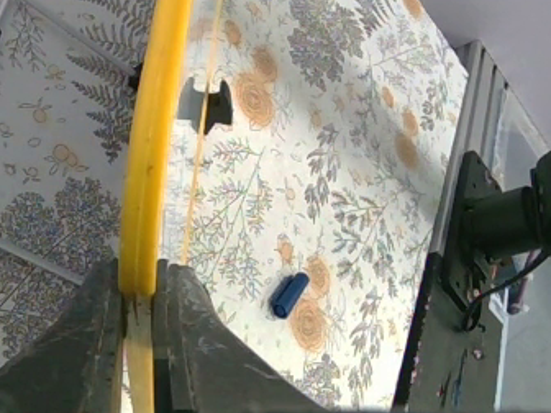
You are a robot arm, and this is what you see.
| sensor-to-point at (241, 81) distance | 541 mm |
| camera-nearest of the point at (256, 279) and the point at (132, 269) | The point at (132, 269) |
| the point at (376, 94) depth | 702 mm |
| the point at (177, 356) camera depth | 91 mm |
